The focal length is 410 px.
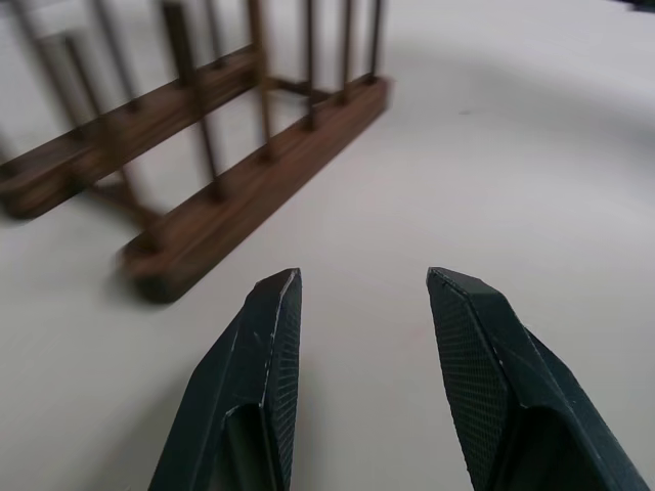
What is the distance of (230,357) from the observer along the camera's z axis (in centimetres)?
6.9

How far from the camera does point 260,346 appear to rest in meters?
0.07

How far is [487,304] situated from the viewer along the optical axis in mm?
77

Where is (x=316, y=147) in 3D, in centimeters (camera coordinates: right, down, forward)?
(-0.6, -5.6, 22.5)

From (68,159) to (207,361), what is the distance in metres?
0.19

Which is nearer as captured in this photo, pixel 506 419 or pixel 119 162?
pixel 506 419

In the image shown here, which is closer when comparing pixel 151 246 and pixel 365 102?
pixel 151 246

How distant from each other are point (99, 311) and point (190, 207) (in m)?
0.06

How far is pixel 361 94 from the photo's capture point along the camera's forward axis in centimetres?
25.5

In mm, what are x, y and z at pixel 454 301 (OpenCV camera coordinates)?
(27, 11, 84)

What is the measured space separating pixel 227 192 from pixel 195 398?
132 mm

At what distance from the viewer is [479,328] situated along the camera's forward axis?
7.2cm

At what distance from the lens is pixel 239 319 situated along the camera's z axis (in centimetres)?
7.7

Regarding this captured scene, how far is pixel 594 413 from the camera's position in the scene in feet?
0.20

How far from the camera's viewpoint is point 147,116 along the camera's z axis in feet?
0.79

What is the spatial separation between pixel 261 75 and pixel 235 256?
79 millimetres

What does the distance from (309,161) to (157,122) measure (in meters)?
0.10

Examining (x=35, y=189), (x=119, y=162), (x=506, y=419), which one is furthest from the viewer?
(x=35, y=189)

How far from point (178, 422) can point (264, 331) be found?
0.02 m

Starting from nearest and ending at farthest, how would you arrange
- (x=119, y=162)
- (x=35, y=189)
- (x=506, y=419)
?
(x=506, y=419)
(x=119, y=162)
(x=35, y=189)

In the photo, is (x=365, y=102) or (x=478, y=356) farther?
(x=365, y=102)

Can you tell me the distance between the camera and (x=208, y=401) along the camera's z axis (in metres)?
0.06

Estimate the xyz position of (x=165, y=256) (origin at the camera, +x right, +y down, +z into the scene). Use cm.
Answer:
(-6.4, 0.3, 15.9)
